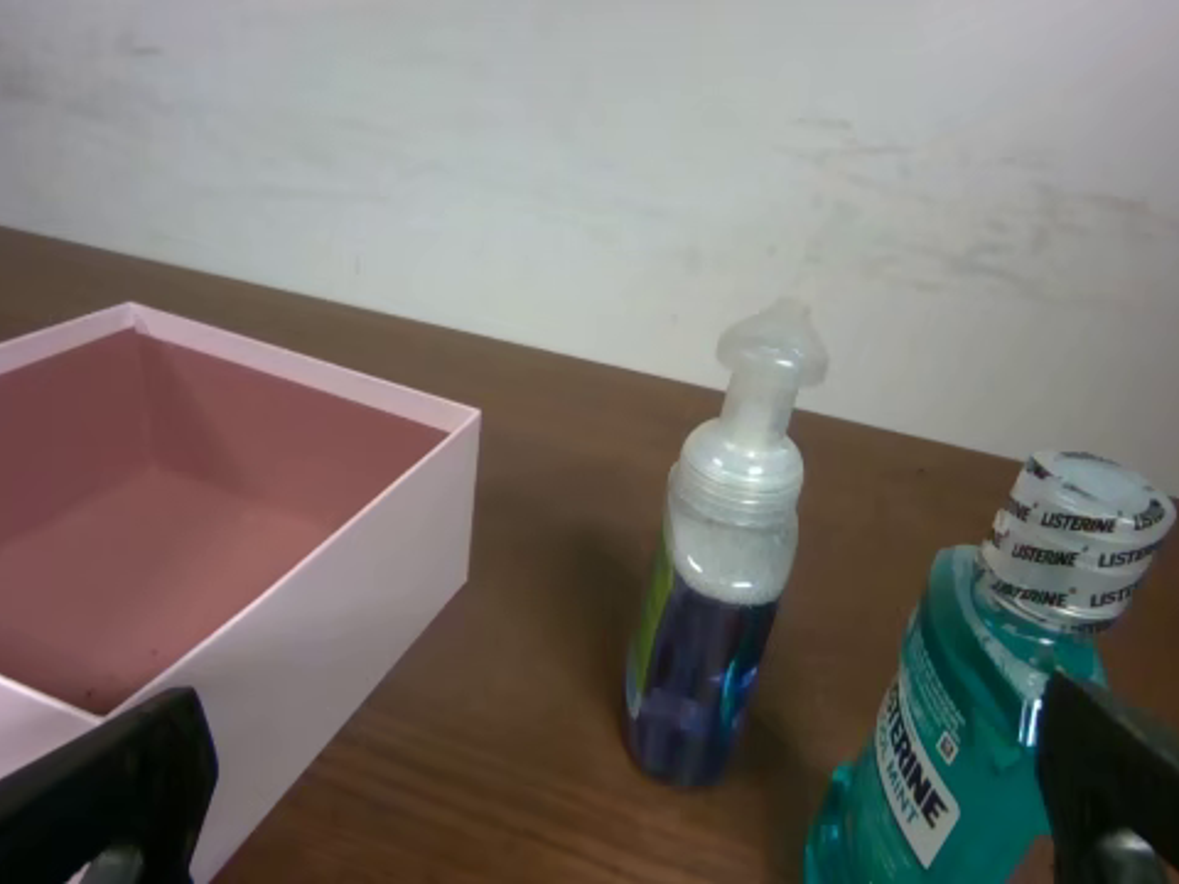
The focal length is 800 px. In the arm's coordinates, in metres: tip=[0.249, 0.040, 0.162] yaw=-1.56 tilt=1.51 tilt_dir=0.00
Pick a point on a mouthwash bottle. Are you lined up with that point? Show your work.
Mouthwash bottle: at (996, 713)
Going straight down, the gripper lands: below the image
Error right in the image ≈ 0.099 m
Error up in the image ≈ 0.062 m
Image right, in the arm's axes = (cos(yaw), sin(yaw)) = (cos(-1.56), sin(-1.56)) = (0.011, -1.000)
Image up, in the arm's axes = (-sin(yaw), cos(yaw)) = (1.000, 0.011)
Move = error right × image right + error up × image up = 0.099 × (0.011, -1.000) + 0.062 × (1.000, 0.011) = (0.063, -0.098) m
Goal = tip + move = (0.249, 0.040) + (0.063, -0.098) = (0.312, -0.058) m
Length of the move = √(0.063² + (-0.098)²) = 0.117 m
Lined up (within 0.02 m)? 0.117 ≥ 0.02, so no
